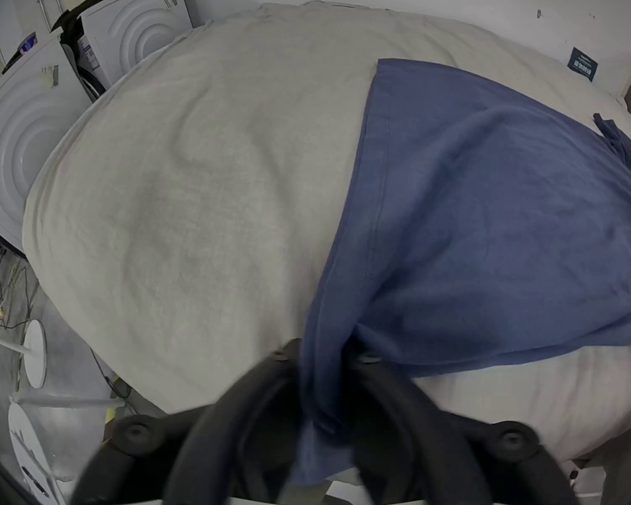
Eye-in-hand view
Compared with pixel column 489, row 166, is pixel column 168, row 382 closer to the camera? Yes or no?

yes

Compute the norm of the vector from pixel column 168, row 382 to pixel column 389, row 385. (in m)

About 0.129 m.

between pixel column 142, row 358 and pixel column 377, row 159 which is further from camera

That would be pixel column 377, row 159.

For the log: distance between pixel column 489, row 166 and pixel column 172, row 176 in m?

Around 0.278 m.

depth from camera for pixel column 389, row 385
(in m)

I'd estimate 0.068 m.

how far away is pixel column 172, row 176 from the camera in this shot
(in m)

I'd say 0.186 m.

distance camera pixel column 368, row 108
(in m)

Close to 0.197 m.

